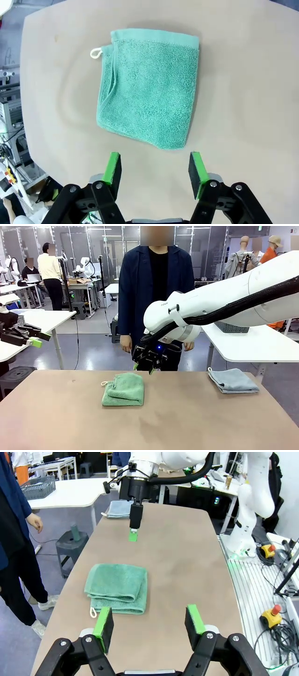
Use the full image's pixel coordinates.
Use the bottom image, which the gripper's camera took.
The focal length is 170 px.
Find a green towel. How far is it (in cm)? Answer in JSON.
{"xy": [117, 594], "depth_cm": 50.1}
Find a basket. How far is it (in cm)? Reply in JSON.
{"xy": [39, 487], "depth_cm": 100.8}
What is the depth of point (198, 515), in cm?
93.8
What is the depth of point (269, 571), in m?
0.860
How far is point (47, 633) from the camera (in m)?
0.405
